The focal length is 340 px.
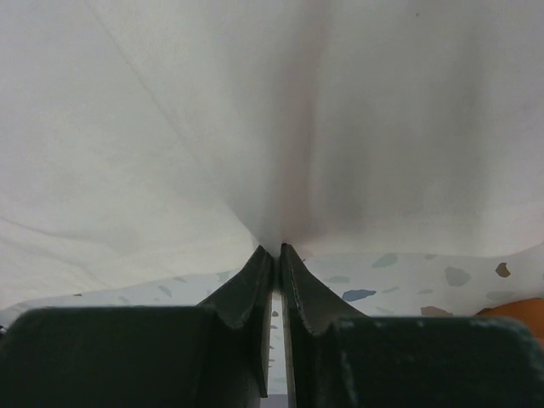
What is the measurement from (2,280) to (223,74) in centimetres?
24.4

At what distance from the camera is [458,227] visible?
0.144 meters

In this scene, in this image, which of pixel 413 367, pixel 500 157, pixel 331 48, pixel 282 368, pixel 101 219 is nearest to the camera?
pixel 413 367

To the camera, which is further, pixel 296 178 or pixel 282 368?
pixel 282 368

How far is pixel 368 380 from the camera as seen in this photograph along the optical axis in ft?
0.097

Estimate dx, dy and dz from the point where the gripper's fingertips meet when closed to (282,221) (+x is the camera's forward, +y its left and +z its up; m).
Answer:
(0.004, -0.003, 0.012)

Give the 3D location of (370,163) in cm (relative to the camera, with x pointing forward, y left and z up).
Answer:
(12.6, -3.4, 1.7)

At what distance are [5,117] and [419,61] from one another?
152mm

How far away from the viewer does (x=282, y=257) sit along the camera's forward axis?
0.123 meters

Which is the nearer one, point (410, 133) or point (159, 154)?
point (410, 133)

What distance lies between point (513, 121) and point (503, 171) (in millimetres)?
21

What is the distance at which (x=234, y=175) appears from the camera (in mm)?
138

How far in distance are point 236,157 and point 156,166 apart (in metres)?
0.036

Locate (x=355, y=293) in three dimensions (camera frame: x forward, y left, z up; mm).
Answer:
(202, -46, -51)

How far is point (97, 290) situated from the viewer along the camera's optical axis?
0.235 m

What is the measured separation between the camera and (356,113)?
11.1cm

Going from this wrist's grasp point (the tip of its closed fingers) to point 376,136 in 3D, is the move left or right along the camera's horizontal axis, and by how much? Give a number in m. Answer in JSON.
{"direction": "right", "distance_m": 0.036}

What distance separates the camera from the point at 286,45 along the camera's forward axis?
96 millimetres

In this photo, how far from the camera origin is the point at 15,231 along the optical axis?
189 mm

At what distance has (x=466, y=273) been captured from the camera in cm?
17.6

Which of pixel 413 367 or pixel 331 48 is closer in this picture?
pixel 413 367

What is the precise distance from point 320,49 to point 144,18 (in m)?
0.052

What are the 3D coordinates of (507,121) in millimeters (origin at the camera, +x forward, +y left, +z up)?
(106, -74, 28)

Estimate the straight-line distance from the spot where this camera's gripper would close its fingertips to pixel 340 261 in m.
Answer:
0.046

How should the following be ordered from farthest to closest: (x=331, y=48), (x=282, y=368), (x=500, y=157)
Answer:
(x=282, y=368) → (x=500, y=157) → (x=331, y=48)

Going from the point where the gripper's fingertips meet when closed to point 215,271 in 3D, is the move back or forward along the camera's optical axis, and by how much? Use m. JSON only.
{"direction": "forward", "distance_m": 0.047}

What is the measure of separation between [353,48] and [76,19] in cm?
8.3
